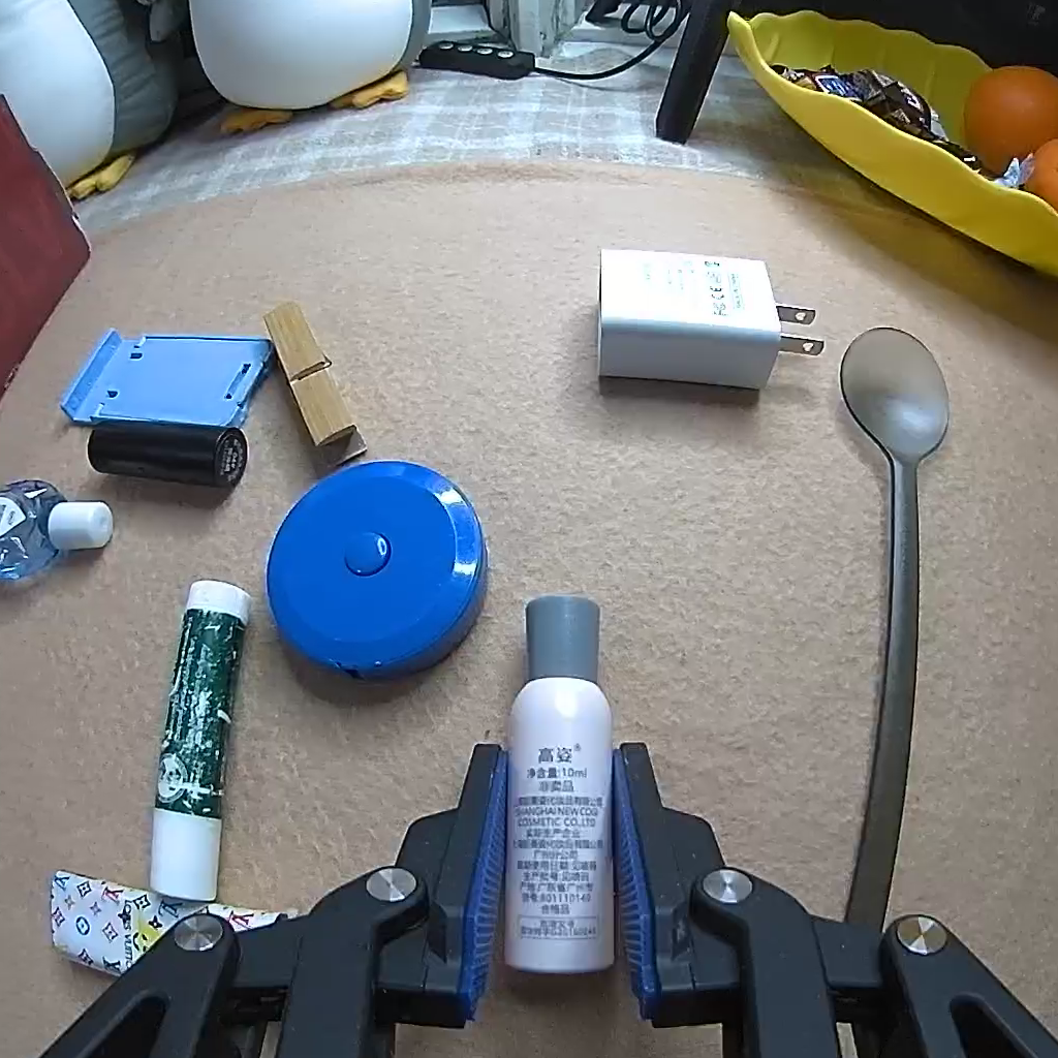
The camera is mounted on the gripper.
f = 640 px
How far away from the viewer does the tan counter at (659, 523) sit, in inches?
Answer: 5.9 in
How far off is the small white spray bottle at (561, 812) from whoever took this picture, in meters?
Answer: 0.107 m
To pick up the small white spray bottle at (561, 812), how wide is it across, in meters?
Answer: 0.019 m
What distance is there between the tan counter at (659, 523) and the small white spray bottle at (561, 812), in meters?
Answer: 0.073 m
